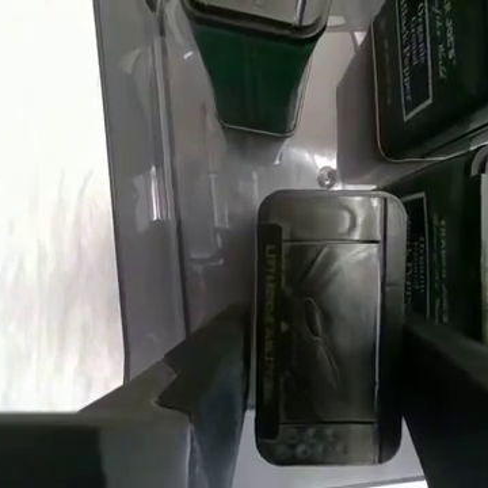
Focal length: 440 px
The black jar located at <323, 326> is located 0.015 m from the end effector's fingertips.
